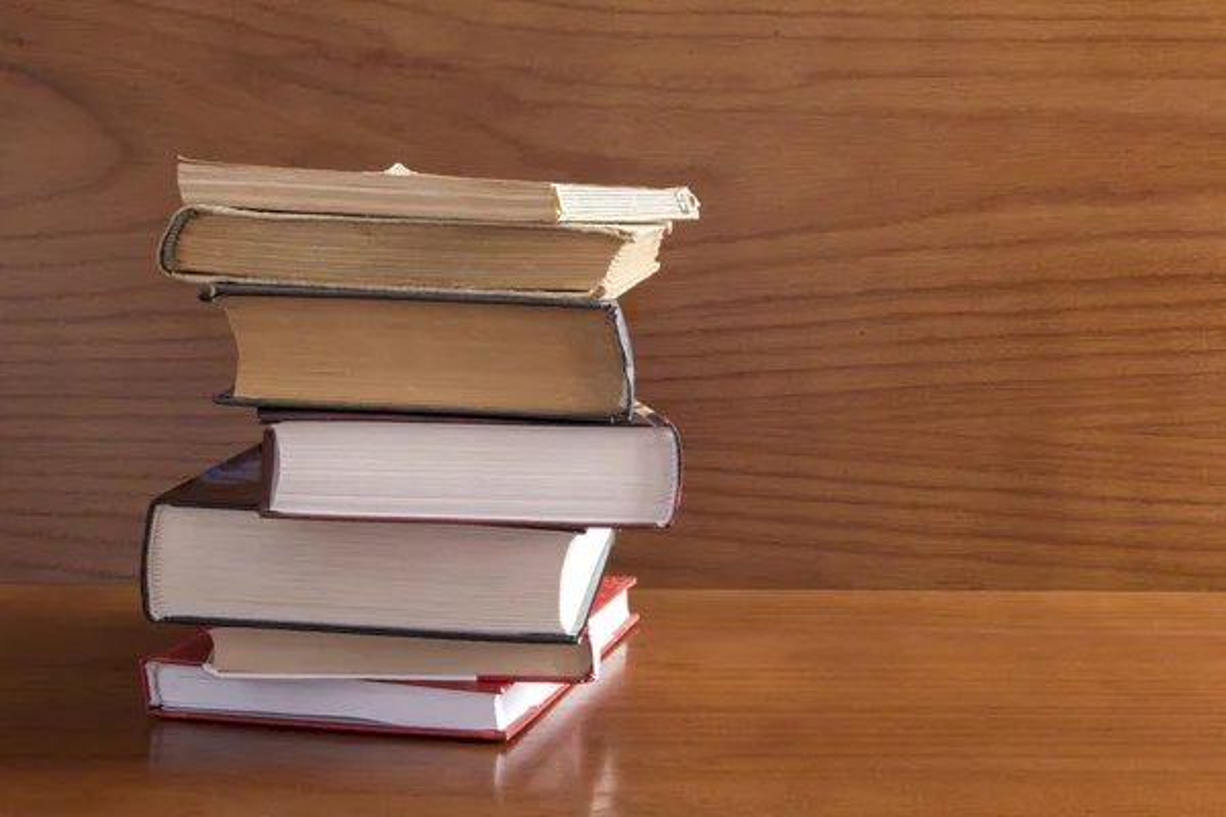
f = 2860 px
In this image, is the top book near [423, 195] over 0.5 m away from the camera? Return JSON.
Answer: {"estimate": true}
The stack of book near [411, 450] closer than 1.6 m to the lens? Return JSON.
Answer: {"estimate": true}
Is the red book near [346, 697] more remote from the camera than pixel [965, 348]? Return JSON.
Answer: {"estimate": false}
Depth of pixel [614, 52] from the viewer? Use meters. Return JSON.
Answer: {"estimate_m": 1.36}
Checking: how far is pixel [810, 19] from my camera right now? Use meters. Return JSON.
Answer: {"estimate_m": 1.36}
Compute the depth of pixel [902, 266] in camera coordinates. Use meters. Return JSON.
Answer: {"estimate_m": 1.37}
